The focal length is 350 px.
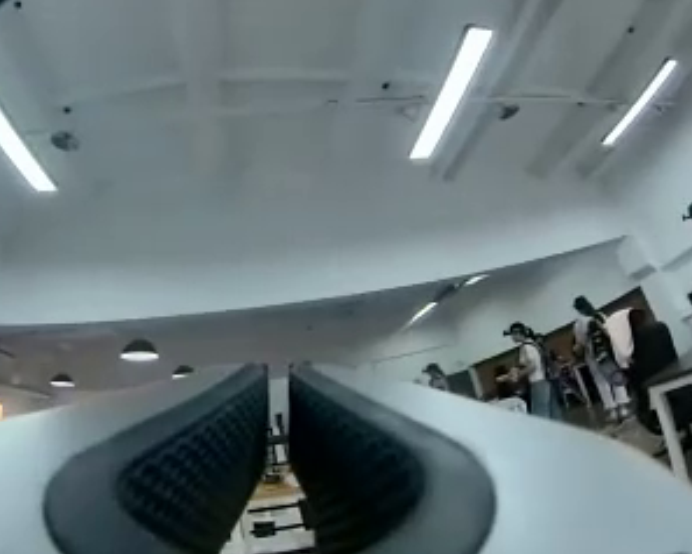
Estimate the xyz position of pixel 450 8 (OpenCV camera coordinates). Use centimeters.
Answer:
(99.8, -218.9, 243.6)

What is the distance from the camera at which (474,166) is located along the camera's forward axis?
439.4cm

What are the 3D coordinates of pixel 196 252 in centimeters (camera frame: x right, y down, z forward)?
(-150.9, -21.1, 338.2)

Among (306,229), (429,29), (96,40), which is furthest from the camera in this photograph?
(306,229)

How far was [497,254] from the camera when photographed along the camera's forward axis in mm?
4196

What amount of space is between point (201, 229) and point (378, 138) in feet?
7.210

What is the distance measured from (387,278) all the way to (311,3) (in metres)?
2.712

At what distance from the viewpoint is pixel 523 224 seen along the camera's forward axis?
4453 millimetres

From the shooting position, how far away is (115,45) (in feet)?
6.408

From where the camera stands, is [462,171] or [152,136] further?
[462,171]

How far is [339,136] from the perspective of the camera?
11.734 ft

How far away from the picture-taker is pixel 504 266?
4153 mm

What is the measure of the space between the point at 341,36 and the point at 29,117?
117.58 inches

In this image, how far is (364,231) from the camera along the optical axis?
3.945 meters

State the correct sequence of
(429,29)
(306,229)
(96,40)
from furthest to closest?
1. (306,229)
2. (429,29)
3. (96,40)

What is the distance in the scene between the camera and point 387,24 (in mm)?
2477

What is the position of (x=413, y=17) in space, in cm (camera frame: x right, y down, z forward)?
(66.1, -211.0, 245.7)

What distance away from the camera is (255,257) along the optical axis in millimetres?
3522

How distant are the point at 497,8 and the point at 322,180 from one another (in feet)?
8.466

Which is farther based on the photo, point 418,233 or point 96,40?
point 418,233

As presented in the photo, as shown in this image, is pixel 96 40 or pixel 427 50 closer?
pixel 96 40

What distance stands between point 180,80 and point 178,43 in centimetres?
36.9

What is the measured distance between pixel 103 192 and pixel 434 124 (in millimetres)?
3546
